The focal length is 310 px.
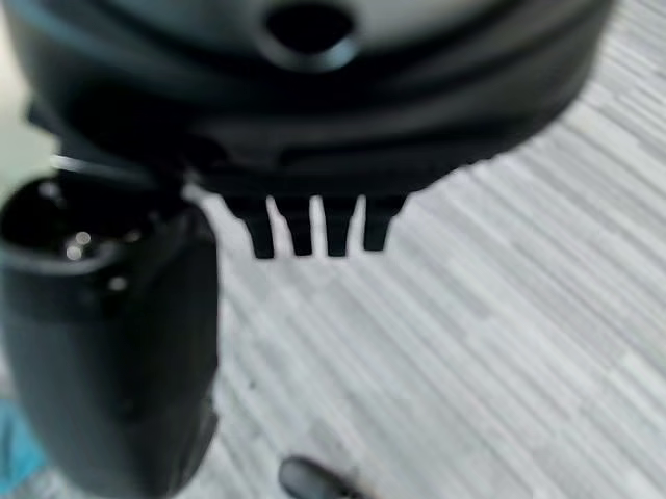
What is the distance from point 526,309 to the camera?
24.43 inches

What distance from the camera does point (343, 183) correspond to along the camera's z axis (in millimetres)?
76

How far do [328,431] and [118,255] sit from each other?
57.8cm

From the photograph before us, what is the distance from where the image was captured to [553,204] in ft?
2.345

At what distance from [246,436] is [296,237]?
0.559m

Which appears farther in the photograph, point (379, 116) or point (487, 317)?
point (487, 317)

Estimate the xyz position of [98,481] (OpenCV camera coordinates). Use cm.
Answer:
(-6.3, 6.0, 8.5)

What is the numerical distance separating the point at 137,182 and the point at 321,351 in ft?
1.886

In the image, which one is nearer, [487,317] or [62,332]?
[62,332]

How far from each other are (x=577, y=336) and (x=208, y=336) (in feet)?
2.365

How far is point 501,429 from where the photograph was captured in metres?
0.541

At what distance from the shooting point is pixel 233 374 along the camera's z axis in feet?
1.972

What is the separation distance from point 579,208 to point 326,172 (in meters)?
0.856

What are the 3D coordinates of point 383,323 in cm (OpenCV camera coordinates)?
(10.3, 12.7, 62.4)

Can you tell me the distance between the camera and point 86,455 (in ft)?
0.264

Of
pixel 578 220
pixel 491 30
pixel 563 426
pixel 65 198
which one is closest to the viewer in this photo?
pixel 491 30

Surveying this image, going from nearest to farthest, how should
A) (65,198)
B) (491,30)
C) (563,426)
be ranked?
(491,30), (65,198), (563,426)

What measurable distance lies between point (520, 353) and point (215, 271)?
2.149 feet

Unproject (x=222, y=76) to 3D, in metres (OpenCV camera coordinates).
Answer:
(-0.018, -0.029, 0.050)

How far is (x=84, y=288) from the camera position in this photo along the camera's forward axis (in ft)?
0.211

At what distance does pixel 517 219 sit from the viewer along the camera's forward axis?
2.298ft

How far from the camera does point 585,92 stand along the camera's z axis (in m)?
0.862

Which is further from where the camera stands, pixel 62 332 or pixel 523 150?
pixel 523 150
